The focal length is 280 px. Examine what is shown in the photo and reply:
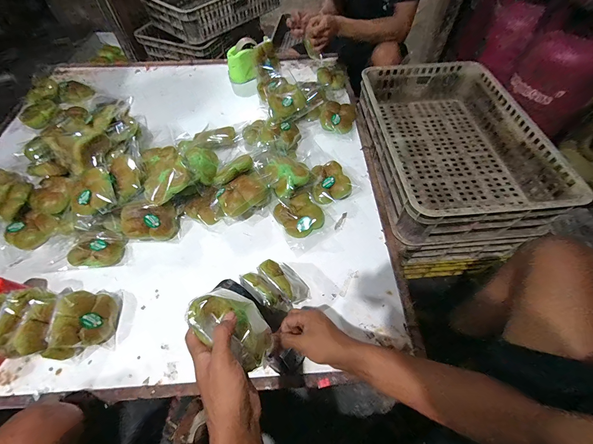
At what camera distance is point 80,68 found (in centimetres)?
110.2

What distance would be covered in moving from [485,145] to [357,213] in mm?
497

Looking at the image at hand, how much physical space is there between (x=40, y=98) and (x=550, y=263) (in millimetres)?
1502

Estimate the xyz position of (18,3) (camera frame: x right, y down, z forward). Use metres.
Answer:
(-1.422, -1.119, 1.436)

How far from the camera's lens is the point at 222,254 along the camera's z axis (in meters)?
0.694

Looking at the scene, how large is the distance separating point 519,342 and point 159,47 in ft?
5.501

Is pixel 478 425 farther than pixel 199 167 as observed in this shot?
No

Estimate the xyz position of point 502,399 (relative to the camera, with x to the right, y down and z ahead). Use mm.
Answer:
(260, 224, 350)

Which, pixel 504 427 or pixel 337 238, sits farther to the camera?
pixel 337 238

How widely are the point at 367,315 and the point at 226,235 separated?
39.2 centimetres

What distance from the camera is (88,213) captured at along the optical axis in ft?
2.186

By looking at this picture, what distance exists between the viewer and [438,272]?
0.898 m

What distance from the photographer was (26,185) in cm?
73.1

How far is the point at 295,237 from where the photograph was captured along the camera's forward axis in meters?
0.693

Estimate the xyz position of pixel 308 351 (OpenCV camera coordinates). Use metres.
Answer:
(0.019, 0.204, 0.440)

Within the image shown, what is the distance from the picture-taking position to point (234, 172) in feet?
2.340

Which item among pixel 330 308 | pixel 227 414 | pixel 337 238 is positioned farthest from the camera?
pixel 337 238

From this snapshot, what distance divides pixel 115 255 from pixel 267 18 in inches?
63.08

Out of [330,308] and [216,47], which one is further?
[216,47]

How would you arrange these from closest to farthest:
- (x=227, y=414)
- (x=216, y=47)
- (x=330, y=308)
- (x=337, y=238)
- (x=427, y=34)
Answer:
(x=227, y=414), (x=330, y=308), (x=337, y=238), (x=216, y=47), (x=427, y=34)

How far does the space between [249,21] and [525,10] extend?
1160 millimetres

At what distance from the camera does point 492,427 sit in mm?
351

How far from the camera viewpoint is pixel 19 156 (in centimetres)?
80.3
